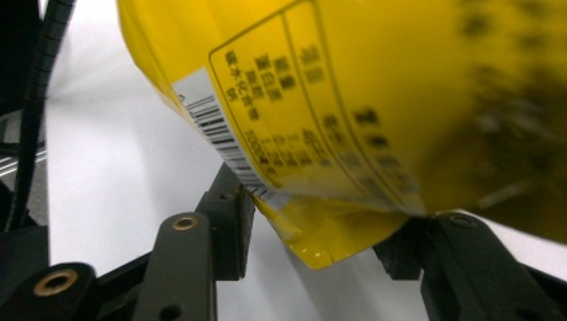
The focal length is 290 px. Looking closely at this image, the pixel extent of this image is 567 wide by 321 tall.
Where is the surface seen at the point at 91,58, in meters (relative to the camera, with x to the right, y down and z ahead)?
(-0.142, -0.076, 0.214)

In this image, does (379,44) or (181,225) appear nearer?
(379,44)

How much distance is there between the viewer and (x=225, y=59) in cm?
6.0

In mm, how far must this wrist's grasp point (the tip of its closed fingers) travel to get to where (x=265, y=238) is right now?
36

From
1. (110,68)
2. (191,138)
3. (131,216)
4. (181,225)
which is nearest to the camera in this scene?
(181,225)

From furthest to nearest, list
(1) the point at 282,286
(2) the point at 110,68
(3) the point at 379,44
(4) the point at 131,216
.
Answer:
(2) the point at 110,68 → (4) the point at 131,216 → (1) the point at 282,286 → (3) the point at 379,44

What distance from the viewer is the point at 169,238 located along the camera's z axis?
0.210ft

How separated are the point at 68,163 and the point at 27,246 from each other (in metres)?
0.077

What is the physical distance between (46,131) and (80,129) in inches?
0.89

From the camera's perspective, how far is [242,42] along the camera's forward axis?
5.6 cm

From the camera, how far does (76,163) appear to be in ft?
0.517

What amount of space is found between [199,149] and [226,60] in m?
0.105

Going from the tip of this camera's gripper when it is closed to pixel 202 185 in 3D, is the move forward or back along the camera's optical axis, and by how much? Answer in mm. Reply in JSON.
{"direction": "forward", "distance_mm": 33}

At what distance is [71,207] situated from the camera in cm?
14.2

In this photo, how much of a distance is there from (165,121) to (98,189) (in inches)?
2.02

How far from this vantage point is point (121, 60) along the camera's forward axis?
0.209 m

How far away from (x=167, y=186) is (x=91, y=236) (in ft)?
0.129

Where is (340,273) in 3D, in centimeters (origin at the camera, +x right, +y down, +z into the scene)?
(2.3, 4.5, 11.6)

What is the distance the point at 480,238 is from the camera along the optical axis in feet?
0.216

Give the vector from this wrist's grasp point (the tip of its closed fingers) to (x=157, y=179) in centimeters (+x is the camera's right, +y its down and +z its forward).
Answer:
(-7.3, 0.3, 3.5)

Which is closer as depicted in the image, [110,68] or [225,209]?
[225,209]

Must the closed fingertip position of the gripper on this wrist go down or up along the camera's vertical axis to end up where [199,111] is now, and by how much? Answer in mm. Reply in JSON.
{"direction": "up", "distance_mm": 18}

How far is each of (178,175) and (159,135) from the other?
0.032 m

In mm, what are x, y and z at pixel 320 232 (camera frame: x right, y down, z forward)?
(11, 21, 86)

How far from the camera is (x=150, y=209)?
0.138 metres

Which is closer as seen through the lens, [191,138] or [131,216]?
[131,216]

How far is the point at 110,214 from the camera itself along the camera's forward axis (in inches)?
5.43
